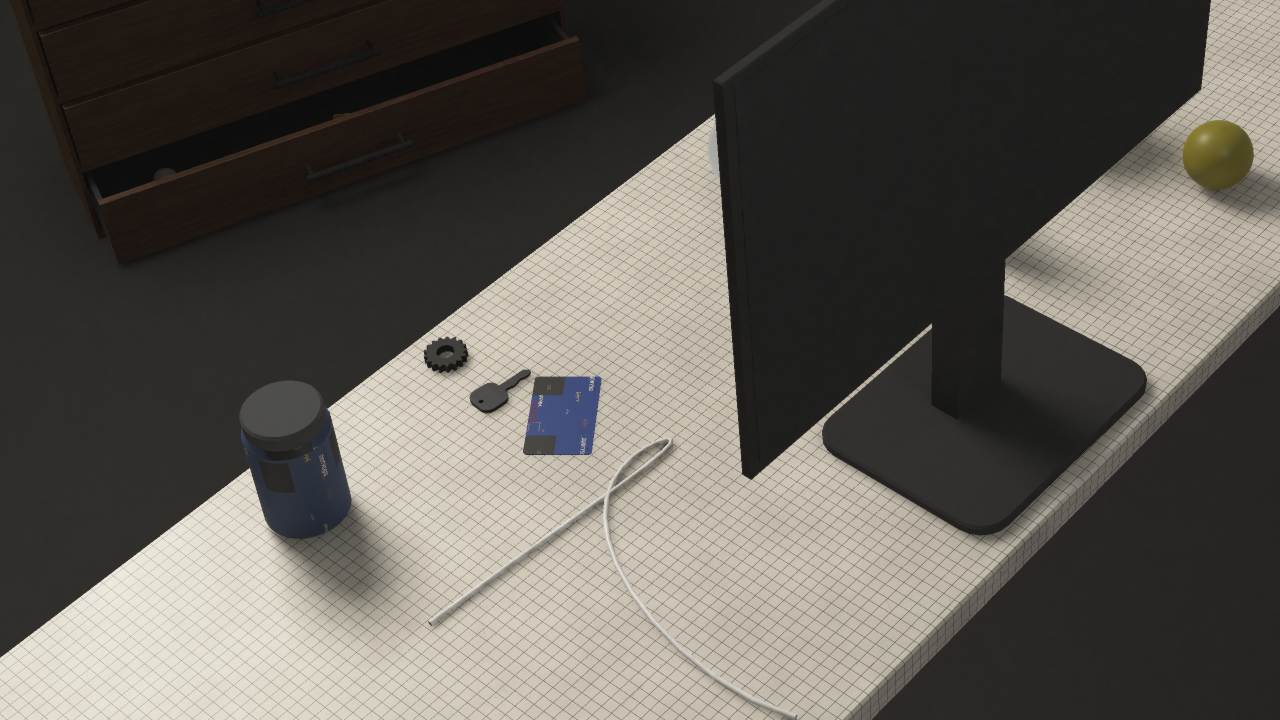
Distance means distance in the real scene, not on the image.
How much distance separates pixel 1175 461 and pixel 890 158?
155.2cm

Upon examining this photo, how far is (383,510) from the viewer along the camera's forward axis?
5.678ft

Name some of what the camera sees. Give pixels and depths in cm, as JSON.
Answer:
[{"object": "monitor", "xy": [920, 228], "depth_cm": 153.5}, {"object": "ball", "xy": [1218, 154], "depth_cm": 187.6}]

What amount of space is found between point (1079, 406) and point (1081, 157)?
196 millimetres

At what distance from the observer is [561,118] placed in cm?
352.1

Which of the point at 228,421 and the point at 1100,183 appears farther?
the point at 228,421

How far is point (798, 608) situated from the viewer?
162.8cm

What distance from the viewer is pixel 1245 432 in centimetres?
292.7

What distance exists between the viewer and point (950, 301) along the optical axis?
5.307 feet

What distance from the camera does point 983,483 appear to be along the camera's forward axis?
1686 mm

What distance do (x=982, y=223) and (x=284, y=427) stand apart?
52.3 centimetres

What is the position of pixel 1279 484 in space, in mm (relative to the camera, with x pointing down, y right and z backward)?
(157, 807, -2859)

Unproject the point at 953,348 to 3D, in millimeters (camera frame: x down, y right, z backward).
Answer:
(-9, 233, -1687)

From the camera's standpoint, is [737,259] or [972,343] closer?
[737,259]

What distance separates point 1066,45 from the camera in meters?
1.575

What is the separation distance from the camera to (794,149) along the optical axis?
1374 millimetres

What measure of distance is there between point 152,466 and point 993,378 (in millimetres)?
1601

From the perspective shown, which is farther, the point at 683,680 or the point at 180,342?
the point at 180,342
